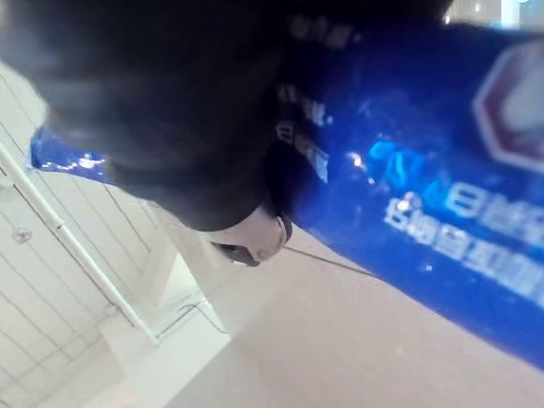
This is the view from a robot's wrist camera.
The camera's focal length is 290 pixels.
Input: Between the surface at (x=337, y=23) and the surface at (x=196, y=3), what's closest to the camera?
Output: The surface at (x=196, y=3) sits closer.
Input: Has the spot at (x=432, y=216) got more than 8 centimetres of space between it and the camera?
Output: no
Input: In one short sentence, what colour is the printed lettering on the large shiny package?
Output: The lettering is mostly white, with some light blue.
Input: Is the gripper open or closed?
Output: It cannot be determined
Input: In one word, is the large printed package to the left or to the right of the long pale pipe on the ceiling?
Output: Right
